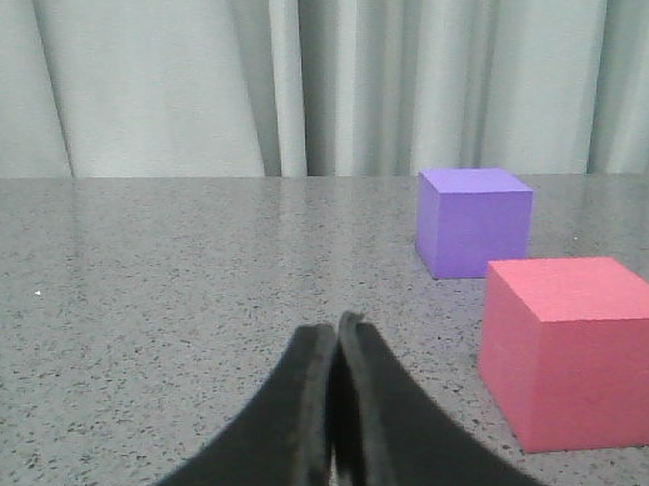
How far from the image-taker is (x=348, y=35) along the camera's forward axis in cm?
60.8

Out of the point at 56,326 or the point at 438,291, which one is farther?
the point at 438,291

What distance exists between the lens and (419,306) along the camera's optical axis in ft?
1.201

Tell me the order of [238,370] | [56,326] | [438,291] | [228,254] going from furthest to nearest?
[228,254] > [438,291] > [56,326] > [238,370]

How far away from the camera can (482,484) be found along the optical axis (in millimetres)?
66

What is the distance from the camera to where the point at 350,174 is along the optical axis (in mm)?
666

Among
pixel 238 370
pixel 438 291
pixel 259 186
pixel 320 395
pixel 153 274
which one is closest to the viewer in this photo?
pixel 320 395

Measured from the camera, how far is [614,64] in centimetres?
64.9

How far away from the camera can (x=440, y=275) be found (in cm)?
40.2

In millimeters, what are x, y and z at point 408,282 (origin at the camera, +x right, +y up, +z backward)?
(54, -26, -396)

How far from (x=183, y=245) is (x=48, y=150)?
0.258m

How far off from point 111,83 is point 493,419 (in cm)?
50.5

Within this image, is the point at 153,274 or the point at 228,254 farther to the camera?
the point at 228,254

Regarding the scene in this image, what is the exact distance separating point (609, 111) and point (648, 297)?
0.489 metres

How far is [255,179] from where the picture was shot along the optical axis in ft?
2.106

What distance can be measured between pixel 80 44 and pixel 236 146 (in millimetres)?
177

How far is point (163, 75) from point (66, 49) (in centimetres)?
9.3

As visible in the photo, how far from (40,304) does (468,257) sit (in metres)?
0.265

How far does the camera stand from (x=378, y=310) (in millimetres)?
361

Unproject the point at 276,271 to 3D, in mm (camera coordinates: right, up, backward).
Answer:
(-32, -19, -414)

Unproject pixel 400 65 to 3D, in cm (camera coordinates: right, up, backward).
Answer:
(8.1, 18.9, -64.5)

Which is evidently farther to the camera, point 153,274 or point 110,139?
point 110,139

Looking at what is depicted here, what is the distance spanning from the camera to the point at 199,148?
0.638 meters
